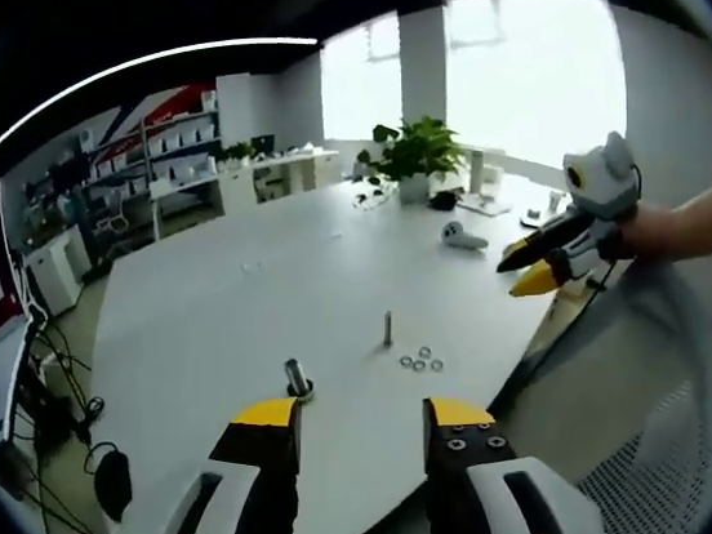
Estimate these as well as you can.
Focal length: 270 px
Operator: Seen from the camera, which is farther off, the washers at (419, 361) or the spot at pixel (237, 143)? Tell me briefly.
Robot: That's the spot at pixel (237, 143).
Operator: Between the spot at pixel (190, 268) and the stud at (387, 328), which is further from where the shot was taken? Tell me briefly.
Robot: The spot at pixel (190, 268) is the farther one.
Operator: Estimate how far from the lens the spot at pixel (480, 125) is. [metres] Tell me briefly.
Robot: Around 2.22 meters.
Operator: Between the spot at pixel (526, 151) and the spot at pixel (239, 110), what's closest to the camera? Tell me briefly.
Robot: Closer: the spot at pixel (526, 151)
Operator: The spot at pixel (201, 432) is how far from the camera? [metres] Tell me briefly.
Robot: Its depth is about 0.26 meters.
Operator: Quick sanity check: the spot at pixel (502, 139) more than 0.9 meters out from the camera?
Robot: Yep
